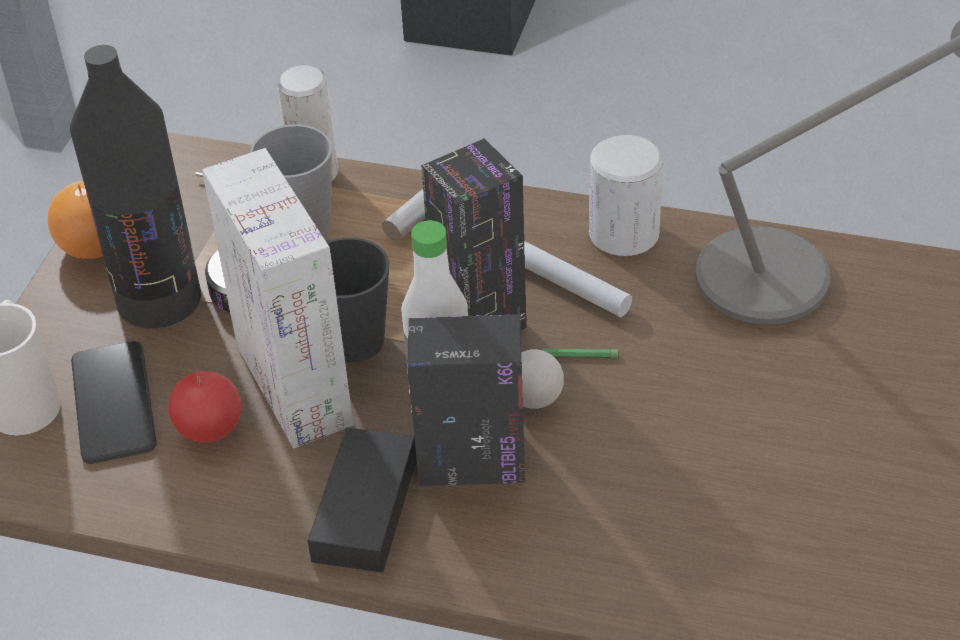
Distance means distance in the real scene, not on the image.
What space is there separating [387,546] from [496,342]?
0.21 metres

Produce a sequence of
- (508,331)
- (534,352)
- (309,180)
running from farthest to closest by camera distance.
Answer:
(309,180)
(534,352)
(508,331)

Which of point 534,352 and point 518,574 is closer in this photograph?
point 518,574

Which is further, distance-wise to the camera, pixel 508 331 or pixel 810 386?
pixel 810 386

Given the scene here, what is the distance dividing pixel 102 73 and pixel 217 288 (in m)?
0.28

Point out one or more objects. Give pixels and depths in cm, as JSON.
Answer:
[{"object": "cup", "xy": [363, 308], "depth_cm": 163.6}, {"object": "ball", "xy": [540, 378], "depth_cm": 160.8}]

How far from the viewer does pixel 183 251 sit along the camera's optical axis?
5.587 ft

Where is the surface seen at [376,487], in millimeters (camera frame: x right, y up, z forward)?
(-94, -151, 1544)

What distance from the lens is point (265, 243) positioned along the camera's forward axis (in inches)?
58.24

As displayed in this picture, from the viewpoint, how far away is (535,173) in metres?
3.17

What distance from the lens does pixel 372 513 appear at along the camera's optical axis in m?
1.52

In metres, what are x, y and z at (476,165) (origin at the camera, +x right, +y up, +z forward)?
(-0.003, 0.144, 1.590)

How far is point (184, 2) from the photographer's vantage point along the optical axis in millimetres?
3604

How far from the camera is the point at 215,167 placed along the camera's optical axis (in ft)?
5.10

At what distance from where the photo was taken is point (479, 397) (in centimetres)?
149.8

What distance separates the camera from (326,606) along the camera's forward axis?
2.51 metres

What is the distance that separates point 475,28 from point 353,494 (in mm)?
2007

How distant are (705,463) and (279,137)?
0.57 m
